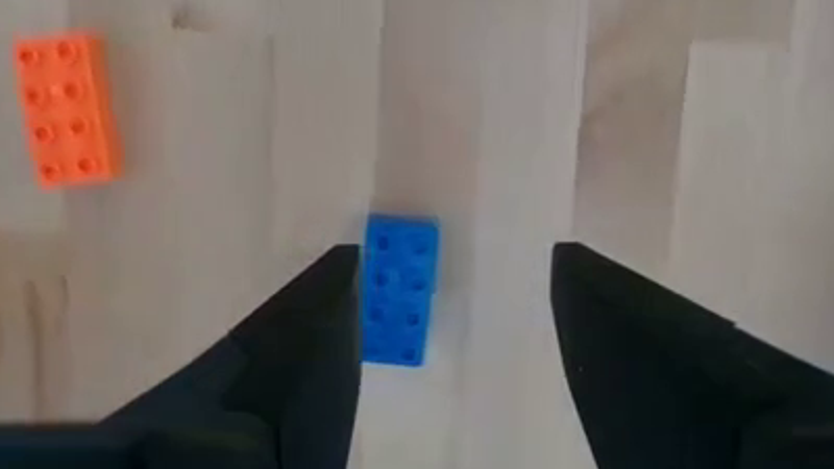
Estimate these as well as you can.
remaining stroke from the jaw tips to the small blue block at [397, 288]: 16.5 cm
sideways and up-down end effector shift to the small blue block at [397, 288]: 0.7 cm left, 9.9 cm down
